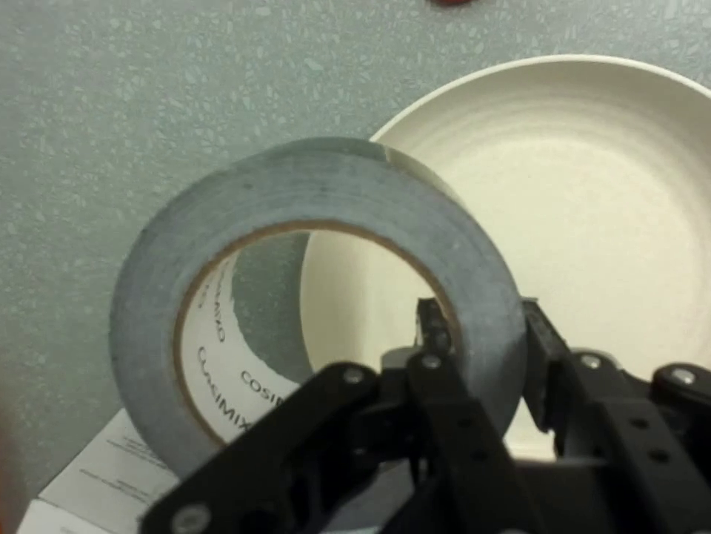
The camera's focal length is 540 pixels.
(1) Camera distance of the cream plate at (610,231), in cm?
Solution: 29.2 cm, roughly.
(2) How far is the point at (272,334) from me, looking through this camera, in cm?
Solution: Its depth is about 34.5 cm.
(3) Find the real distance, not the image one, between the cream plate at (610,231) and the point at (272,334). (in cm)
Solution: I get 20.9 cm.
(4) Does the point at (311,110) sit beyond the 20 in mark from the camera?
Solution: no
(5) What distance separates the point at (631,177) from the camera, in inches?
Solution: The camera is 11.0 in from the point at (631,177).
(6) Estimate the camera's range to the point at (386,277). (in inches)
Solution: 12.3 in or so.
